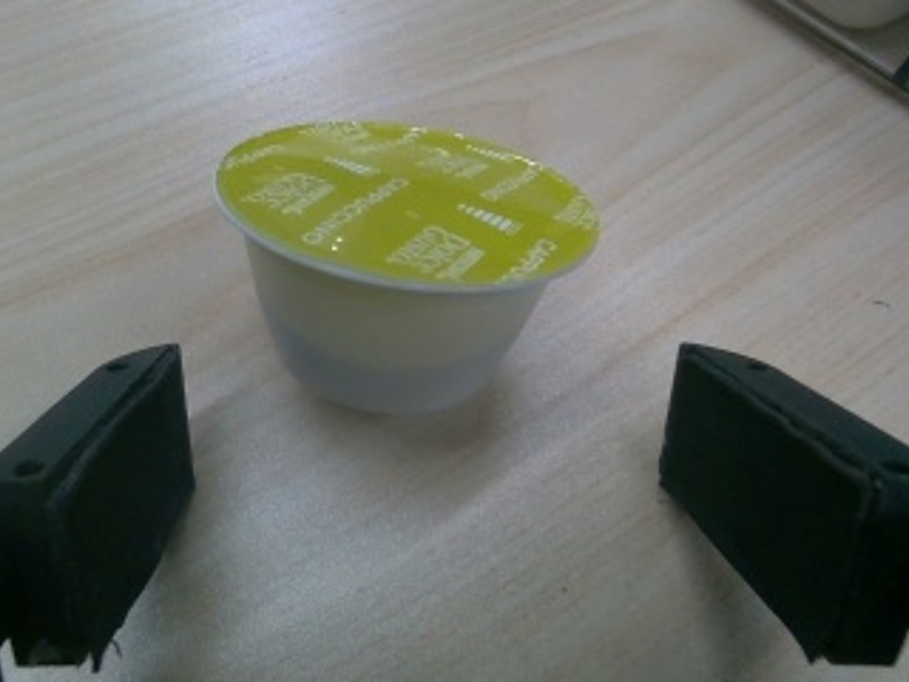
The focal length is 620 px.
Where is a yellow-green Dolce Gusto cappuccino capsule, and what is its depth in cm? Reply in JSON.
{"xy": [413, 231], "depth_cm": 7.9}
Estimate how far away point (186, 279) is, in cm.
12.3
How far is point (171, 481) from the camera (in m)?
0.086
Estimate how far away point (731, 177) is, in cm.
13.5
